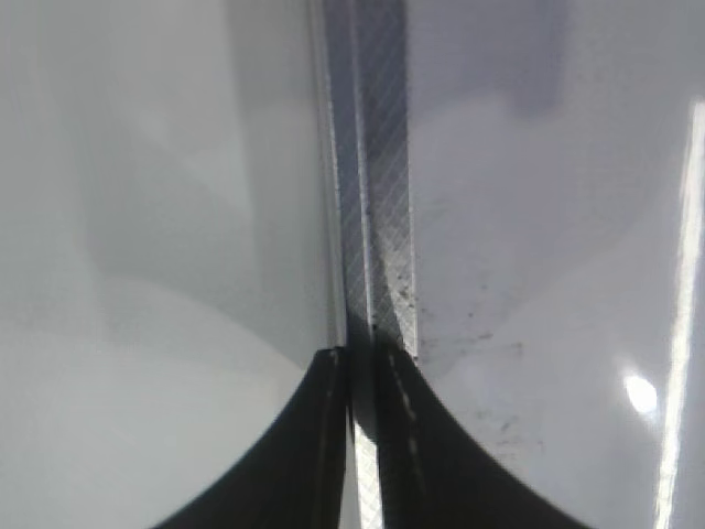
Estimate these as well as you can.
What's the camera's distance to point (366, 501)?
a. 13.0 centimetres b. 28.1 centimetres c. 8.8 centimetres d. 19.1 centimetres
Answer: a
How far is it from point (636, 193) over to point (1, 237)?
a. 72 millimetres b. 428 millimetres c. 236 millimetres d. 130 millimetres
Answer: d
